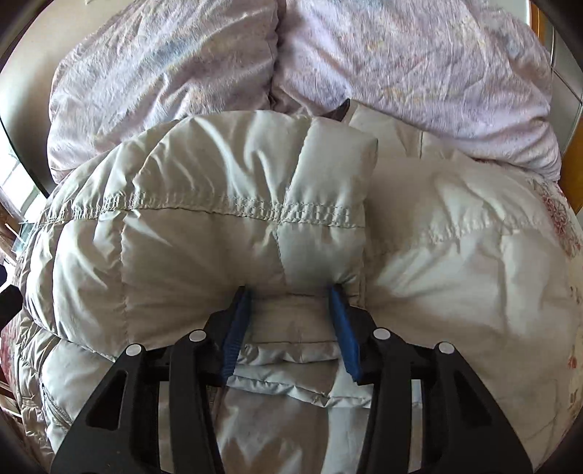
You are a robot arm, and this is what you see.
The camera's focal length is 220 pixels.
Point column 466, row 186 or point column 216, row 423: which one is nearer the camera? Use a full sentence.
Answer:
Between point column 466, row 186 and point column 216, row 423, the one that comes first in depth is point column 216, row 423.
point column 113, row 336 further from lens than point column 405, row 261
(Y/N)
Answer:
N
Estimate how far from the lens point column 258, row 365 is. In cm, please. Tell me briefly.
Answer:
Measured from the camera, point column 258, row 365 is 9.8cm away.
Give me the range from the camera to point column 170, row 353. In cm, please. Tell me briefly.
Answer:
Measured from the camera, point column 170, row 353 is 6.9cm away.
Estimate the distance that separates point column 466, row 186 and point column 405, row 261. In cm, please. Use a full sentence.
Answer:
The real-world distance between point column 466, row 186 and point column 405, row 261 is approximately 7.7cm.
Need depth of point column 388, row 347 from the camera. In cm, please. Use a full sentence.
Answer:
In this image, the depth of point column 388, row 347 is roughly 6.8cm.
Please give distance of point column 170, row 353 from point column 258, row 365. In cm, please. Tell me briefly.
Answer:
Straight-line distance, point column 170, row 353 to point column 258, row 365: 4.6cm.
